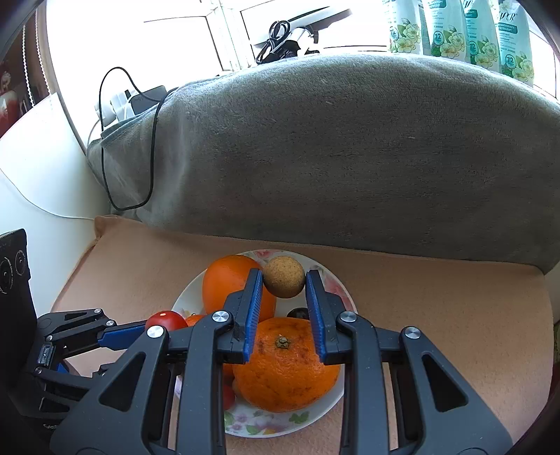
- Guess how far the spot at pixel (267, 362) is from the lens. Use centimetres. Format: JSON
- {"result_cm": 10.1}
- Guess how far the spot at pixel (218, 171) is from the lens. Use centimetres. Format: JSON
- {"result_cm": 17.4}
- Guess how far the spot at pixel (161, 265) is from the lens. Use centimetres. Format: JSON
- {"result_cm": 27.9}
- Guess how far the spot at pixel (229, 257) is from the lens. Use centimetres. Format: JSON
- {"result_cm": 17.8}
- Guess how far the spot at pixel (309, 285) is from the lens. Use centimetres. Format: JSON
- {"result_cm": 10.4}
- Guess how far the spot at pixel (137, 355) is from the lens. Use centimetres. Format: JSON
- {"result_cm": 5.0}
